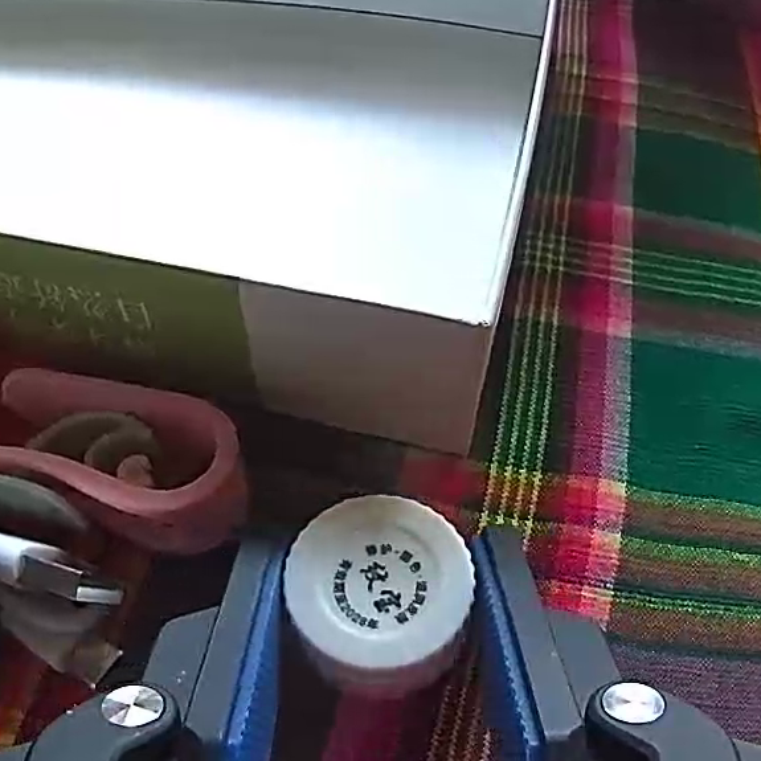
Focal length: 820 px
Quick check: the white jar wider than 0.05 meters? nope
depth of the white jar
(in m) Its depth is about 0.107 meters.
